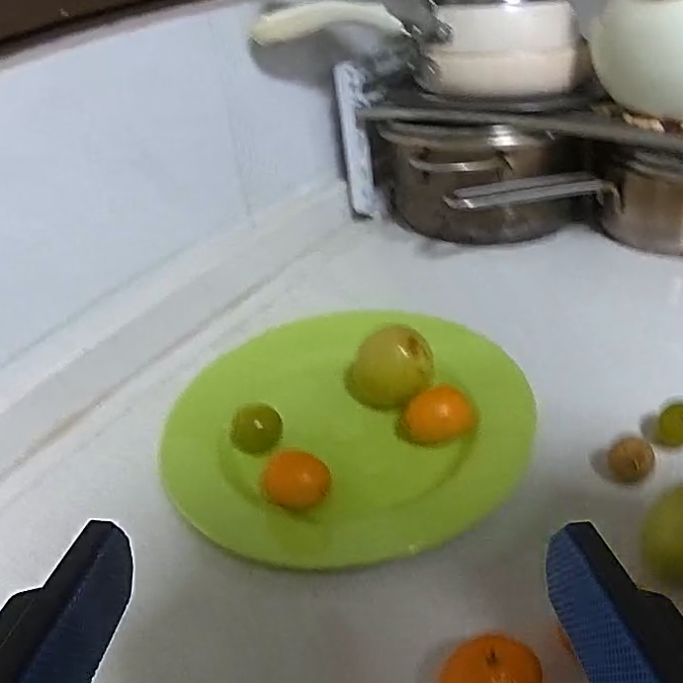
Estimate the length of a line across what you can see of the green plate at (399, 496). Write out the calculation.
Physical span: about 21.6 cm
Opposite edges: (162, 476), (534, 402)
Apparent span = sqrt((534 - 162)^2 + (476 - 402)^2) = 379 px
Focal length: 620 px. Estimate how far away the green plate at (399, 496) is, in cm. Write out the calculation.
Depth = focal length * physical span / apparent span = 620 * 21.6 / 379 = 35.3 cm
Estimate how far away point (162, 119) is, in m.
0.432
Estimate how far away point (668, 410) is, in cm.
31.6
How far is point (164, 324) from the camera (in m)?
0.471
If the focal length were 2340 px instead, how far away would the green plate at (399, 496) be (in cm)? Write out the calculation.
Depth = focal length * physical span / apparent span = 2340 * 21.6 / 379 = 133.4 cm
